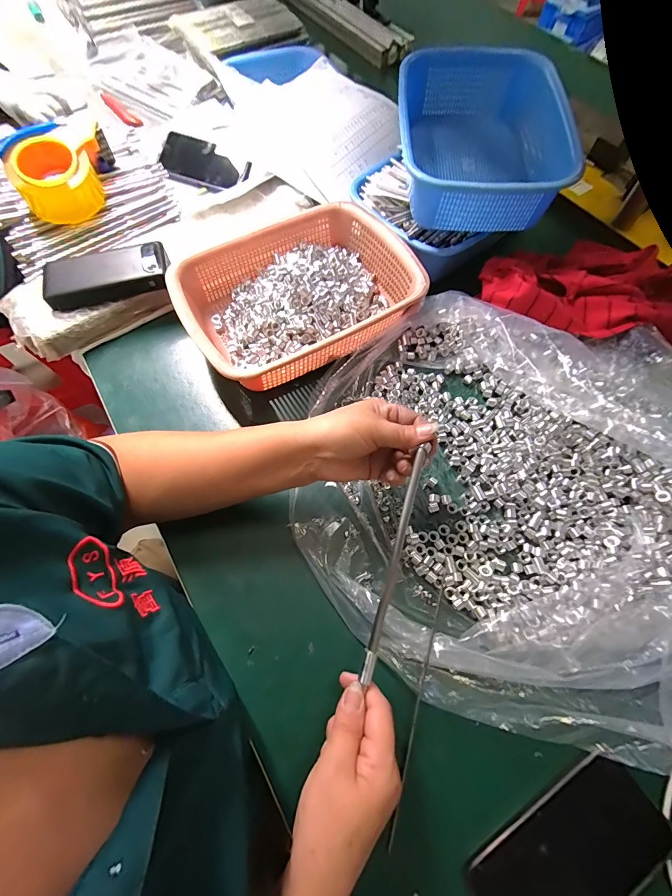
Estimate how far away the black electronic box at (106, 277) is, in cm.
47.9
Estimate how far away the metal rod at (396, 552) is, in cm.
31.6
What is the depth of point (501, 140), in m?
0.443
